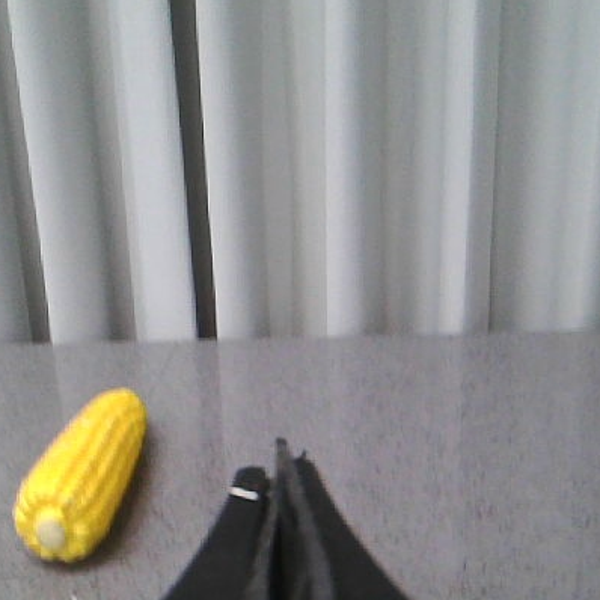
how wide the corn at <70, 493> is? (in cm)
4.9 cm

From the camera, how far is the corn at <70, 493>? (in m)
0.381 m

